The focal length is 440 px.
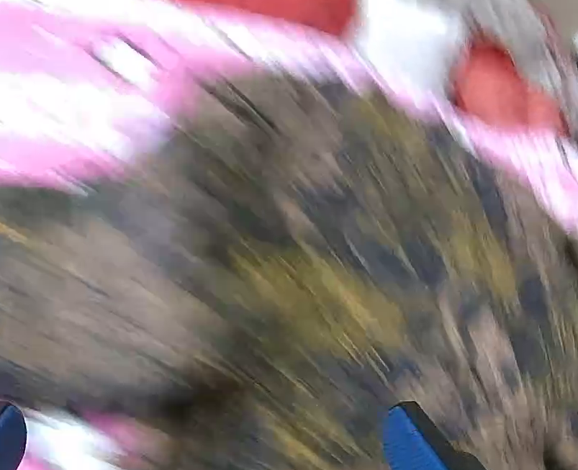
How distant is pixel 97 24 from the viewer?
28.0 cm

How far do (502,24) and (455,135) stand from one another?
0.792m

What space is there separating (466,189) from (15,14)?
1.211 ft

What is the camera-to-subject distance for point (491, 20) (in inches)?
36.07

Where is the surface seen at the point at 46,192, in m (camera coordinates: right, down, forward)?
(-0.121, -0.024, 0.201)

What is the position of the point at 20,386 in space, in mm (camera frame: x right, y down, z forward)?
(-100, 57, 139)

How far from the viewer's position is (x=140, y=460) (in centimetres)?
13.9

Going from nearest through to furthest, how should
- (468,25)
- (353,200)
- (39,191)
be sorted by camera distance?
(39,191), (353,200), (468,25)

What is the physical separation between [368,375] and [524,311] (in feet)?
0.504

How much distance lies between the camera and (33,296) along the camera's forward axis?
0.533 feet

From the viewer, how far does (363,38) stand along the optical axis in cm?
77.3

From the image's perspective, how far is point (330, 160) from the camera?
290mm

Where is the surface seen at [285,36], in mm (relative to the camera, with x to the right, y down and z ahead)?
(4, -212, 444)

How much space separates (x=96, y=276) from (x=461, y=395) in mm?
187

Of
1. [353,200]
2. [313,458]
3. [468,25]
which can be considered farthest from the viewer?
[468,25]

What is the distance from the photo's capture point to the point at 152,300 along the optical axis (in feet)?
0.574

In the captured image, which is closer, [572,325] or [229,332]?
[229,332]

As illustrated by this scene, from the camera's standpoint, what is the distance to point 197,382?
16.2 centimetres

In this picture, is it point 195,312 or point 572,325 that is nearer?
point 195,312

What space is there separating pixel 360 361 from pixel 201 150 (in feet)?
0.464

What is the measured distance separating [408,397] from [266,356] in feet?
0.239

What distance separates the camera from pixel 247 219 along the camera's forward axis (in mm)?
232

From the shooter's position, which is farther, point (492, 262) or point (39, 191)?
point (492, 262)
